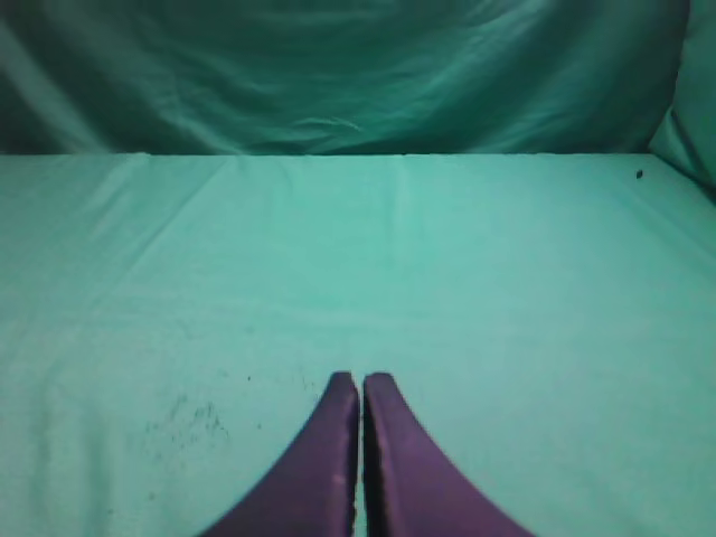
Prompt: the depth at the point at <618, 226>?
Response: Close to 20.5 inches.

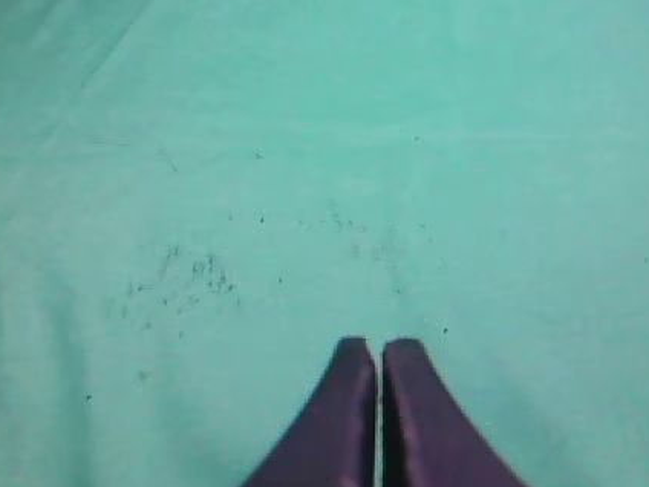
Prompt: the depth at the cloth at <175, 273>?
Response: Close to 13.8 inches.

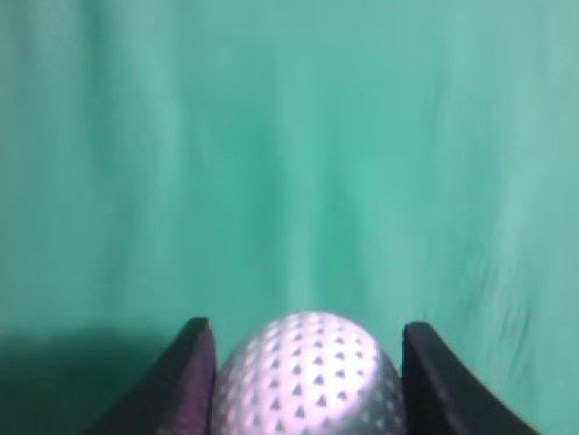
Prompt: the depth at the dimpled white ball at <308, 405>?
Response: Close to 3.9 inches.

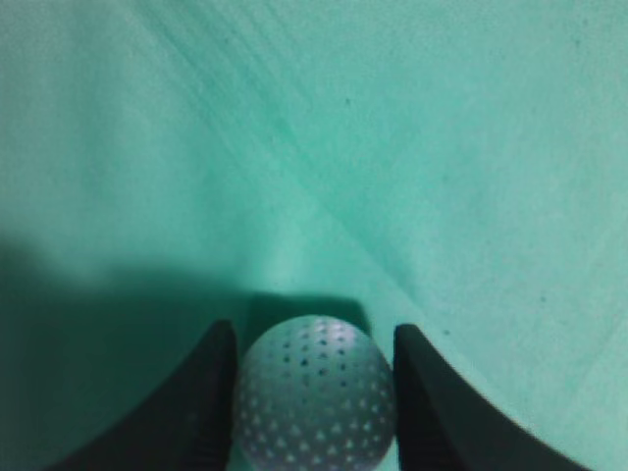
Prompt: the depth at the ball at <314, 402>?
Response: Close to 4.2 inches.

